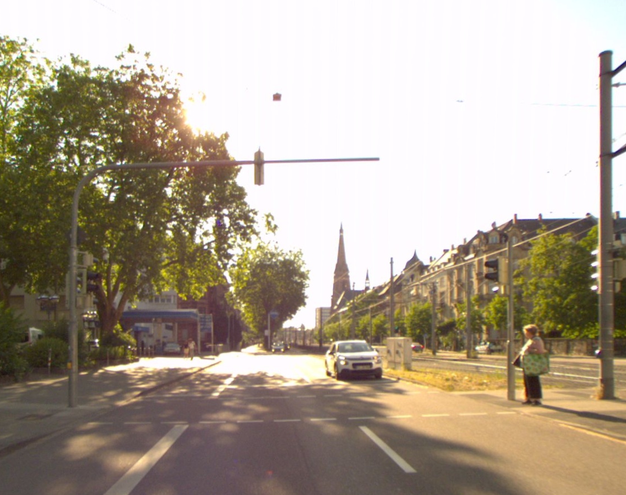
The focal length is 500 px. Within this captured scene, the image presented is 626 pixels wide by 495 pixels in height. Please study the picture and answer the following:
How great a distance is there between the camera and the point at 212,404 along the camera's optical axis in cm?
1238

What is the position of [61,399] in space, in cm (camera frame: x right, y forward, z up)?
(-689, 1243, -404)

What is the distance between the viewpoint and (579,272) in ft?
177

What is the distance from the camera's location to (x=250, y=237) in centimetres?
3804

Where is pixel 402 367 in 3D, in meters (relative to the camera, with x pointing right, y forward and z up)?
(3.61, 21.60, -5.11)

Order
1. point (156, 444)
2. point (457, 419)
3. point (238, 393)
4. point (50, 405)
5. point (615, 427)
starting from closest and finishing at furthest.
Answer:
1. point (156, 444)
2. point (615, 427)
3. point (457, 419)
4. point (50, 405)
5. point (238, 393)

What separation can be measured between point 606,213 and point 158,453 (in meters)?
10.5

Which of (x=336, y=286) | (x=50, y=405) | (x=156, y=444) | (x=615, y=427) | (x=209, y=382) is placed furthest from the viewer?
(x=336, y=286)

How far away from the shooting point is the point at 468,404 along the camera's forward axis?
11947mm

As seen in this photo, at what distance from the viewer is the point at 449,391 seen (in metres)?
14.3

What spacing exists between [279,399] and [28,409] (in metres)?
6.37

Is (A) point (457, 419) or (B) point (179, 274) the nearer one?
(A) point (457, 419)

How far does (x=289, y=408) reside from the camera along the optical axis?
11510 mm

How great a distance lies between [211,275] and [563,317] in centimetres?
3648

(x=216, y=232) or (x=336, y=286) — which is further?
(x=336, y=286)

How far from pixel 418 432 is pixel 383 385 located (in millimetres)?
8752

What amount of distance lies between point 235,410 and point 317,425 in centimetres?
286

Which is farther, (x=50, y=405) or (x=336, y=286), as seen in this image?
(x=336, y=286)

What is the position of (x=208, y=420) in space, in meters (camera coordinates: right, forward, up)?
(-2.21, 9.75, -3.51)

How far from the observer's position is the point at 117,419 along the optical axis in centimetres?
972

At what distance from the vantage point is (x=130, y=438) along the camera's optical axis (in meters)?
7.83

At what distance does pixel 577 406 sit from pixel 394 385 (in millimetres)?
6391

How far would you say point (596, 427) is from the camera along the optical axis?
340 inches
